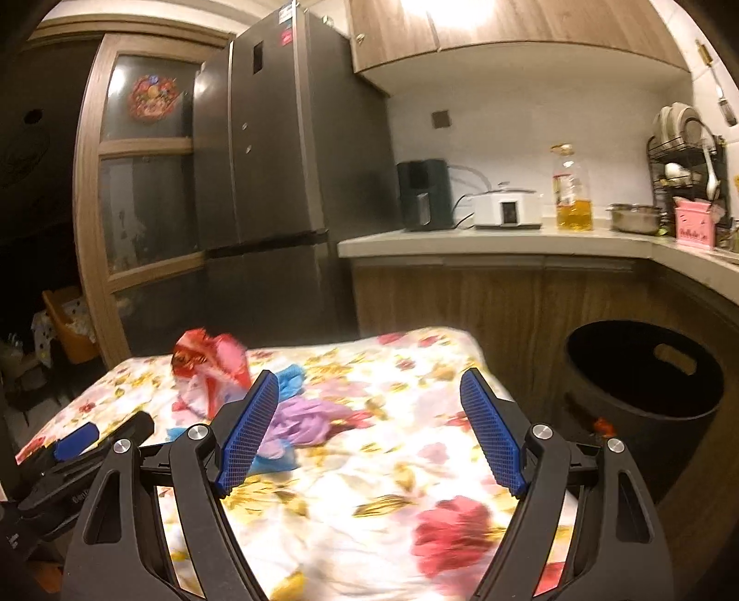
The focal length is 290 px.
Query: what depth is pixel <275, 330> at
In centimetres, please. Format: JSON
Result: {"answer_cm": 103.5}
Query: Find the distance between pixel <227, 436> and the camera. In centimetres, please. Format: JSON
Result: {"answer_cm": 7.3}
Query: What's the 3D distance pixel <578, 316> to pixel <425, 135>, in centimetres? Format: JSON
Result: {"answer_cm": 106.3}
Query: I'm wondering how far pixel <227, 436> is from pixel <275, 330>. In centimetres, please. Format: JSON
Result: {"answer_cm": 101.1}
